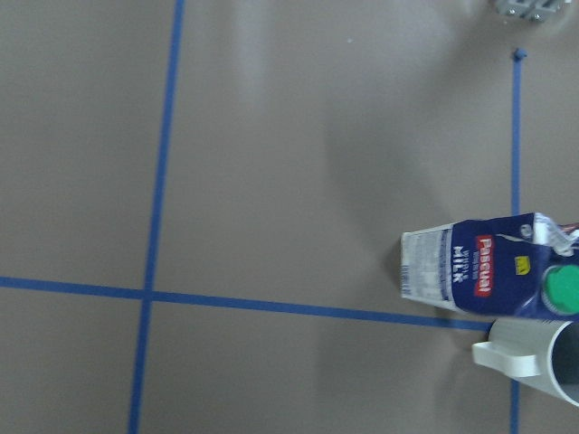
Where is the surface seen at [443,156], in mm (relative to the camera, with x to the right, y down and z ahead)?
(177, -72, 484)

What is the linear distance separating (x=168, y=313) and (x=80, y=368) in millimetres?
98

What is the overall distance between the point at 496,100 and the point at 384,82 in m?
0.139

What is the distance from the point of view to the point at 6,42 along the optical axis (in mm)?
439

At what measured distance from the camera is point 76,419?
40.4 cm

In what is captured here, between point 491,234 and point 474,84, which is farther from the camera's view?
point 474,84

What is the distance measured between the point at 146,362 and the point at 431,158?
37.6cm

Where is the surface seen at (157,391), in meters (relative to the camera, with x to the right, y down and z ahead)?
(-0.131, 0.170, 0.416)

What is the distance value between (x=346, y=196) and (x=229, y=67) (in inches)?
7.61

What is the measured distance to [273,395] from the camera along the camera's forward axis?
0.430 meters

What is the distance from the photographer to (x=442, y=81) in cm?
49.5

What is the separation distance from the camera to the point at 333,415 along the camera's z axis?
0.434 m

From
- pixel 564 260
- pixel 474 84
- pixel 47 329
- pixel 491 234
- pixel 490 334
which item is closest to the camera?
pixel 564 260

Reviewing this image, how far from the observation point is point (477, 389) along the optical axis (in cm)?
45.6

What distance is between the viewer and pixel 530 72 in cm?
51.1

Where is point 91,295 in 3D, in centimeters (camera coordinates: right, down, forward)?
(-19.8, 7.6, 42.0)

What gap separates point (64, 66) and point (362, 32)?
0.330 m

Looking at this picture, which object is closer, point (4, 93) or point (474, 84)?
point (4, 93)

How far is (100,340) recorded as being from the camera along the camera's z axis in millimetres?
415

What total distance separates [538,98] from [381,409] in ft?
1.338

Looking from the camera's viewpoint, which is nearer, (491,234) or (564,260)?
(564,260)

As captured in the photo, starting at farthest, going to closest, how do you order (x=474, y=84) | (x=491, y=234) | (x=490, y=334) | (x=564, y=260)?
1. (x=474, y=84)
2. (x=490, y=334)
3. (x=491, y=234)
4. (x=564, y=260)

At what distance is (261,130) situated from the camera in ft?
1.513
